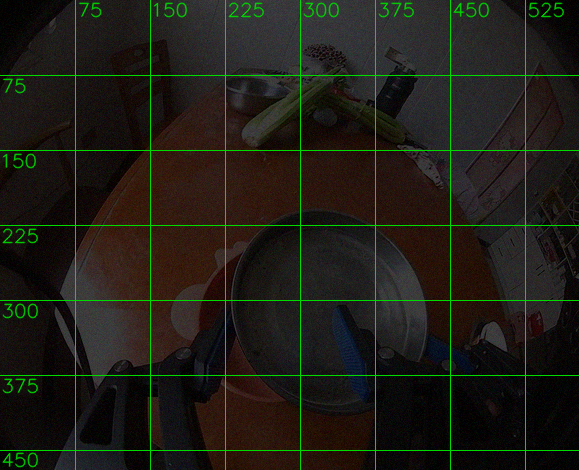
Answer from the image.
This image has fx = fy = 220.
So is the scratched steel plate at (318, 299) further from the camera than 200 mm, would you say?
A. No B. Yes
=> A
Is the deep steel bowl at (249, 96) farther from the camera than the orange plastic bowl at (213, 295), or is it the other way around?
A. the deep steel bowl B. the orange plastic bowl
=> A
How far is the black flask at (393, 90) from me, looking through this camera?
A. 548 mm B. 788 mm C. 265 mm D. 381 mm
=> A
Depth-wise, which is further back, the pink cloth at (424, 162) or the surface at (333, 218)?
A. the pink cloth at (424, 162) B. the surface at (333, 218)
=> A
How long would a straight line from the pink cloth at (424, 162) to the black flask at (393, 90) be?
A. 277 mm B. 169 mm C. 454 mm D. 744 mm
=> A
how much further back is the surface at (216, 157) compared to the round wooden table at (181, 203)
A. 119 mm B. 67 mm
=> B
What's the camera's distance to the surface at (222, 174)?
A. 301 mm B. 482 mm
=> A
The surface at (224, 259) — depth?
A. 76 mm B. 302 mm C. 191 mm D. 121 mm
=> C
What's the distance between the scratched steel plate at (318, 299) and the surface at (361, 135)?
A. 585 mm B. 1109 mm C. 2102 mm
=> A
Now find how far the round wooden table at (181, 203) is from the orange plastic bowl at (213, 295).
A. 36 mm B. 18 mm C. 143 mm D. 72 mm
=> C
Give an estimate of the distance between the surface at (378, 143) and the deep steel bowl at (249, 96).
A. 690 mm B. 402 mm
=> B
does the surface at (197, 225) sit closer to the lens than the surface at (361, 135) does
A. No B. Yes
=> B
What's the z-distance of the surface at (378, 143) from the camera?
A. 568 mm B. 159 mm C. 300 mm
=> A
